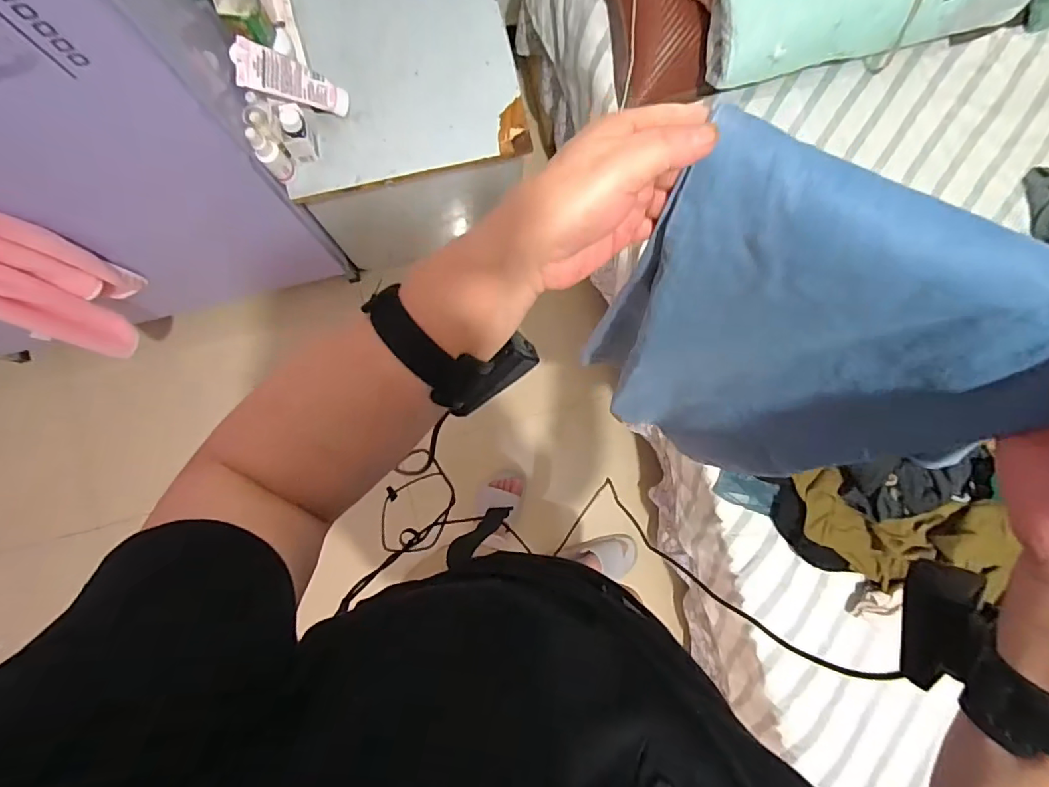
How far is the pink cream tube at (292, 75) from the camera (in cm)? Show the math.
Edges: (229, 57), (349, 107)
Actual size ≈ 19.1 cm
Apparent size = √((349 − 229)² + (107 − 57)²) = 130 px
Focal length ≈ 510 px
Depth = focal length × actual size ÷ apparent size = 510 × 19.1 ÷ 130 = 74.9 cm
